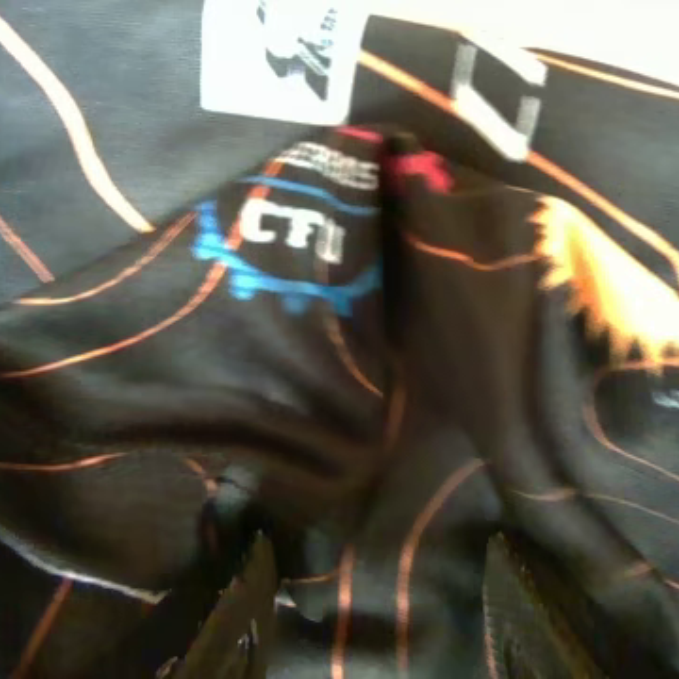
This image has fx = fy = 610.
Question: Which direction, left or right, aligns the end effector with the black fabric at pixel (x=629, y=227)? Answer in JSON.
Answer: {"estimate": "right"}

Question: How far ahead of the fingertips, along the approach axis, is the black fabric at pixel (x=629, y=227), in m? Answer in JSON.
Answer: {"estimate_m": 0.019}

